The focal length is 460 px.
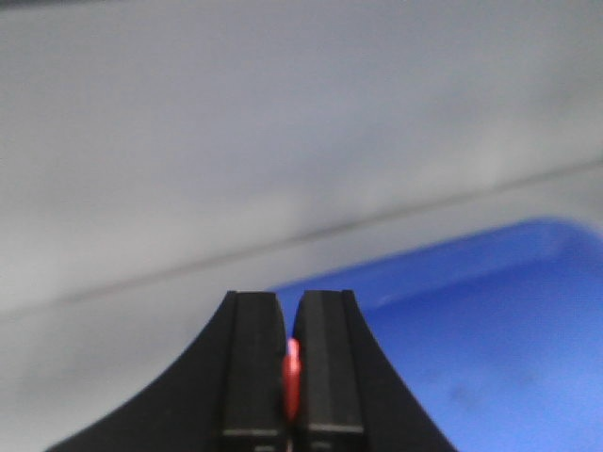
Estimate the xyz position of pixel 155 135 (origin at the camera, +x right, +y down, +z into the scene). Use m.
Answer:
(-0.130, -0.067, 0.450)

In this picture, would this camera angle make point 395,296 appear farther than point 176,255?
No

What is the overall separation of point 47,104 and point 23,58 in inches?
1.57

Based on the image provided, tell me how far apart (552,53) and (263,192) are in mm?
393

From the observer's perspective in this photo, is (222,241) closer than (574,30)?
Yes

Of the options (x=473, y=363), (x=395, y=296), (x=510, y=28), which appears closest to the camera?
(x=473, y=363)

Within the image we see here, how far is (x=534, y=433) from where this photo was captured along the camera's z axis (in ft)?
0.904

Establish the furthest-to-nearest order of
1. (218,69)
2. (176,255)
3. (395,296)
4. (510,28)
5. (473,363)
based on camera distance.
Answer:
(510,28)
(176,255)
(218,69)
(395,296)
(473,363)

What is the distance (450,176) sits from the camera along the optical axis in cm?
58.8

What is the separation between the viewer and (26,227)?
439 mm

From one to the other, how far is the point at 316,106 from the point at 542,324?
0.290 meters

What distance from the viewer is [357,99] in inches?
19.98

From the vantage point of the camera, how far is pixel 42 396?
13.88 inches

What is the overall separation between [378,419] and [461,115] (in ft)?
1.784

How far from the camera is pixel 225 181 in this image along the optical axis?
490 millimetres

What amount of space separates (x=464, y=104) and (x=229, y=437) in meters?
0.554

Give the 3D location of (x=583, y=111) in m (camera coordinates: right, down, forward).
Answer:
(0.388, -0.124, 0.623)

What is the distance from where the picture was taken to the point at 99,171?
1.457ft

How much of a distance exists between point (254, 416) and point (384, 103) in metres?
0.483

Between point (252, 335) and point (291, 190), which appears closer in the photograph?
point (252, 335)

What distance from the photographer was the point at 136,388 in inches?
13.88

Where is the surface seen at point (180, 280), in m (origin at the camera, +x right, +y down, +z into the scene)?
(-0.115, 0.079, 0.487)

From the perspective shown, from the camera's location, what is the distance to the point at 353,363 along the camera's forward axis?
3.51 inches
